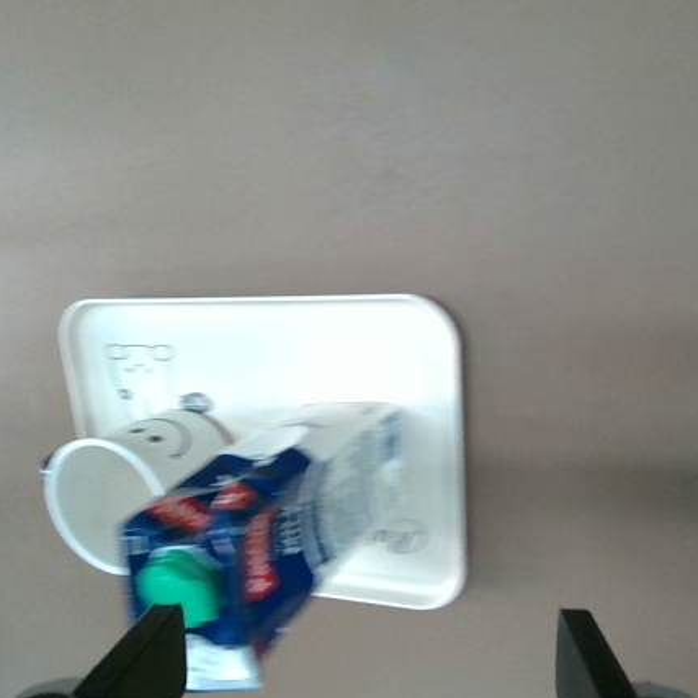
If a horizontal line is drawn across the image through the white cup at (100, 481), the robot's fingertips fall below it.
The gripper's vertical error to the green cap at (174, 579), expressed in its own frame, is 2.4 centimeters down.
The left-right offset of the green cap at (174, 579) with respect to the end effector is 8.6 centimeters to the left.
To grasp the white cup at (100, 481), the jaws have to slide left.
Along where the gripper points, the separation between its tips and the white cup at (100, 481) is 28.8 centimeters.
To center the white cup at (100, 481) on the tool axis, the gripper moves 21.6 centimeters to the left and 3.6 centimeters down.
